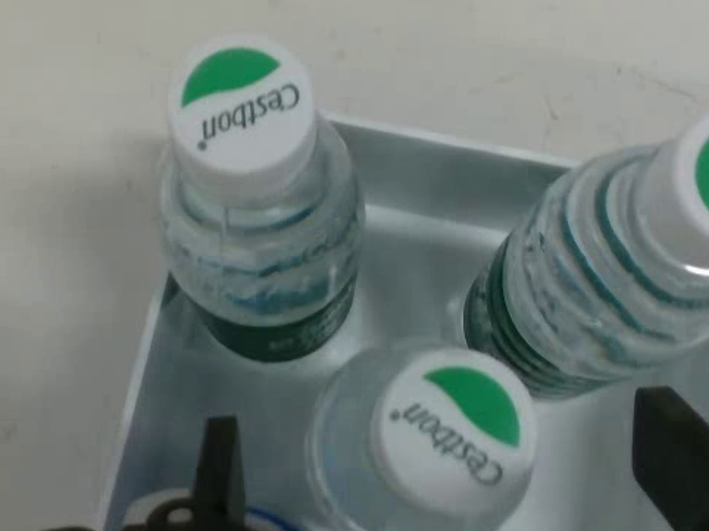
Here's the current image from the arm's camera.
Tell me if the white-and-green cap at (240, 105) would slide into a 13mm opening without touching the sides. No
